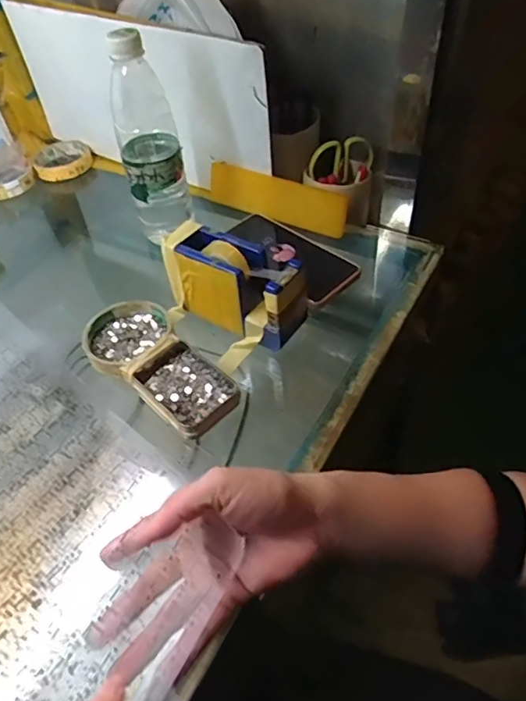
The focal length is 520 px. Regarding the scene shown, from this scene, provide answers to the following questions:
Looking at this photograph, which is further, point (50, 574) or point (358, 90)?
point (358, 90)

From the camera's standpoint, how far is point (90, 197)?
2.953 feet

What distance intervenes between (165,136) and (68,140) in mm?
328

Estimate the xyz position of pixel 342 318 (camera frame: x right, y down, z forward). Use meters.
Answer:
(0.114, -0.047, 0.745)

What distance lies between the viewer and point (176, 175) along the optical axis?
0.562 meters

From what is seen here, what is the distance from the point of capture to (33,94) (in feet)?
2.563

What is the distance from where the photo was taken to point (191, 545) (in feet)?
1.119

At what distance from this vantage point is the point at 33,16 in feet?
2.161

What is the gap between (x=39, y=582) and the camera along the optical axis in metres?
0.369

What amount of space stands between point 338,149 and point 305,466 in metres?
0.398

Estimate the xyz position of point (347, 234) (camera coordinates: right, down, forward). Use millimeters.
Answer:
(102, -141, 626)

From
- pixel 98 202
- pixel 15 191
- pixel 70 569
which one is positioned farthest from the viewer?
pixel 98 202

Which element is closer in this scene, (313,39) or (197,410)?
(197,410)

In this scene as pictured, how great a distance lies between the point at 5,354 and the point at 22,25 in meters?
0.488

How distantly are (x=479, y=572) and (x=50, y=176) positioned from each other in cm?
73.6

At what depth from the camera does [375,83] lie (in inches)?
22.56

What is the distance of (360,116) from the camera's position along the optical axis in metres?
0.627

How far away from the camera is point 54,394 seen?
1.568 feet

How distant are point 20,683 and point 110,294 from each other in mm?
806

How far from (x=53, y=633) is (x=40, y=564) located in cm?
5.2

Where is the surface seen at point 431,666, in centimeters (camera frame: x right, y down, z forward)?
(13.9, 25.9, 45.3)

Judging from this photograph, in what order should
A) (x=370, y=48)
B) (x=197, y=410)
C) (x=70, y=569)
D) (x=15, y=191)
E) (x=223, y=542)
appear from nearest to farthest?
(x=223, y=542), (x=70, y=569), (x=197, y=410), (x=370, y=48), (x=15, y=191)

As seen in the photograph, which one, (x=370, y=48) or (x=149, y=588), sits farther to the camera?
(x=370, y=48)
